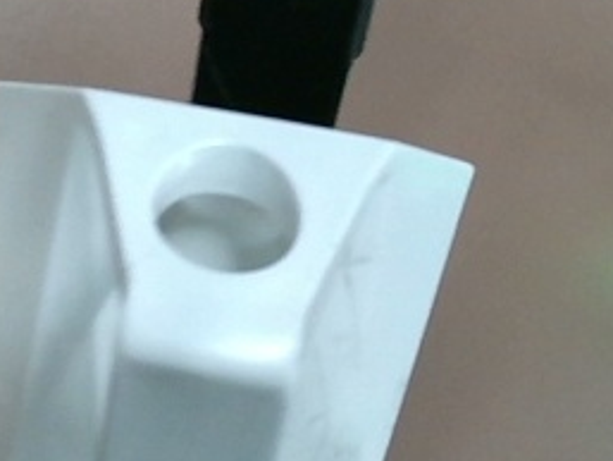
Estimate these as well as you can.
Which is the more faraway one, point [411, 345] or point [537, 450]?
point [537, 450]

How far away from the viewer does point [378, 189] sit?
6.9 in

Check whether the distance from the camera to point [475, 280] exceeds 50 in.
no

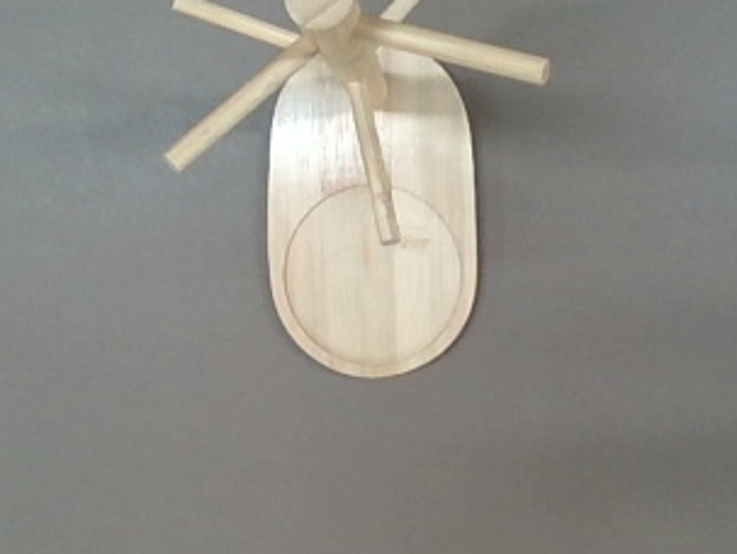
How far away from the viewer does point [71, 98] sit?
25.3 in

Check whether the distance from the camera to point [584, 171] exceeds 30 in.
no

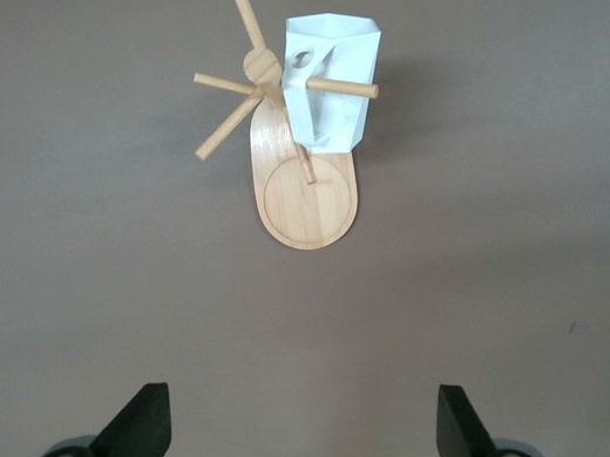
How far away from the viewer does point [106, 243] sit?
26.0 in

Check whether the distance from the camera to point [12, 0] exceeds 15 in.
yes

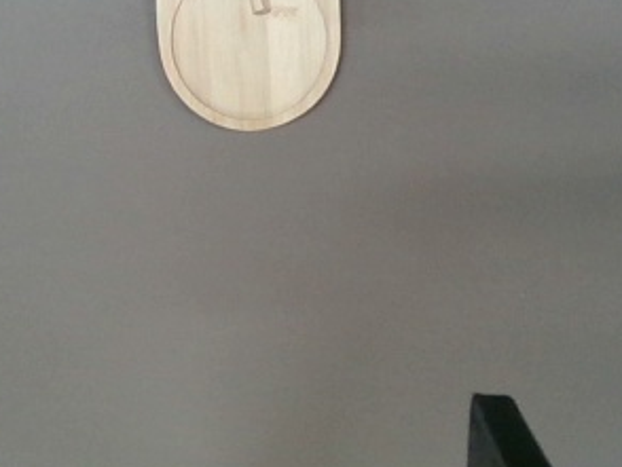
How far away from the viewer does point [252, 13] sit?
23.5 in

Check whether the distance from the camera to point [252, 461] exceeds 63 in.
no

